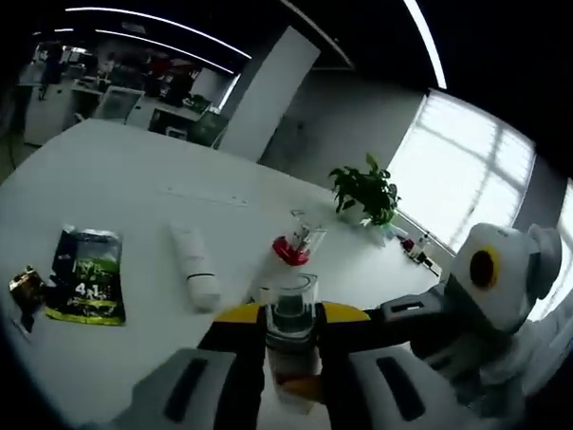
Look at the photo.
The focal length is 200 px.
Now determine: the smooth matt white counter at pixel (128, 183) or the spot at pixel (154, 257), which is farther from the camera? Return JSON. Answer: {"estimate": "smooth matt white counter at pixel (128, 183)"}
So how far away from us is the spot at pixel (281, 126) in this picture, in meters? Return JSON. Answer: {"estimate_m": 3.729}
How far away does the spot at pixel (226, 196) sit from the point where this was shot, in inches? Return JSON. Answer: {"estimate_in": 22.3}
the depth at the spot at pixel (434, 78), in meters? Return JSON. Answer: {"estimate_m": 1.758}
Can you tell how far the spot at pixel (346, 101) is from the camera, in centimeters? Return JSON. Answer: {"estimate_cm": 277.5}
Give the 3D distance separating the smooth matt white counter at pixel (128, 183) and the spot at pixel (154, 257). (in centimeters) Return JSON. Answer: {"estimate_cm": 23.7}
